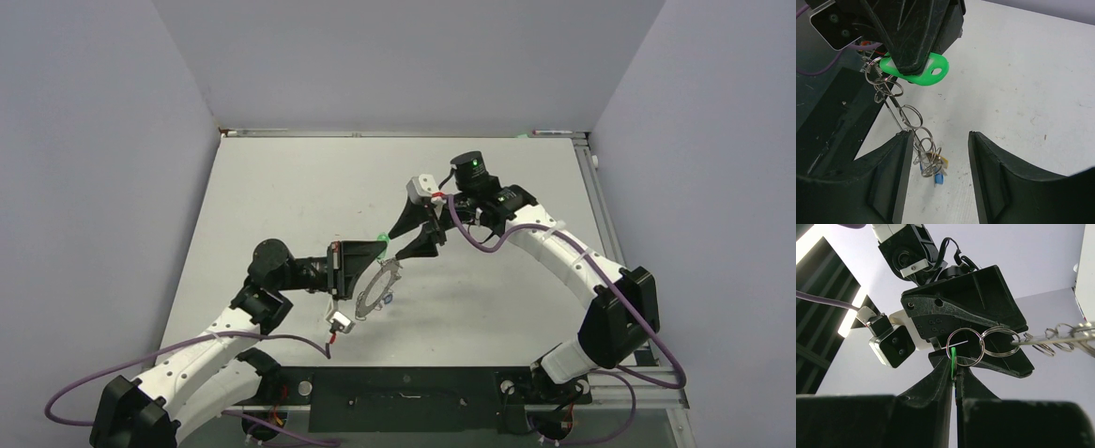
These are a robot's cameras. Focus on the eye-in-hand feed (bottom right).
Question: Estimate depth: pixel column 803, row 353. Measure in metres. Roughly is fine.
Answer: 2.18 m

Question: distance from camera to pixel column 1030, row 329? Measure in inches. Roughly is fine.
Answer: 32 in

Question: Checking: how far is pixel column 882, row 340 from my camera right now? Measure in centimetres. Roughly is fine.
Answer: 23 cm

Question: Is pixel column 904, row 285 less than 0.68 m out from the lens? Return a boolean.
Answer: false

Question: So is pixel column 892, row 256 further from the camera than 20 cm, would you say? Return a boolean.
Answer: true

